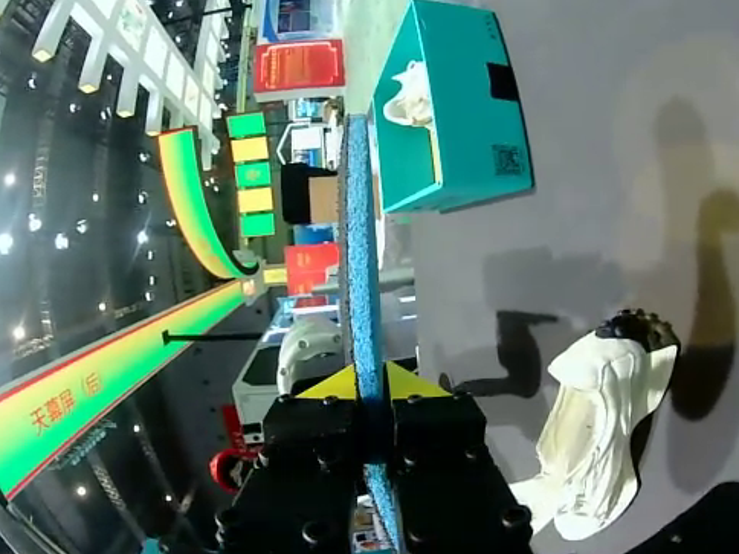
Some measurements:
**What depth would a depth sensor at the camera report for the spot at [100, 193] (cm)? Leave out the unit.**
457

**Please tell me the depth of the insole at [359, 231] as seen from the camera. [cm] Leave out the unit.**
10

**Of the spot at [217, 151] and the spot at [532, 176], is the latter farther from the camera? Write 1 for yes and 0 for no.**
0

**Which one is closer to the lens, the spot at [281, 470] or the spot at [327, 60], in this image?**
spot at [281, 470]

**I want to know how far the spot at [271, 365] is from the camera. [cm] Leave out the unit.**
592

**What depth would a depth sensor at the camera report for the spot at [119, 219] (cm)? Leave out the unit.**
524

**Estimate, in the real 3D scene, the distance from the spot at [281, 470] to the insole at [359, 231]. [cm] Leave out the unit.**
7

**How far is the spot at [100, 193] from the spot at [119, 219] (cm)? Leave out the unit.**
79

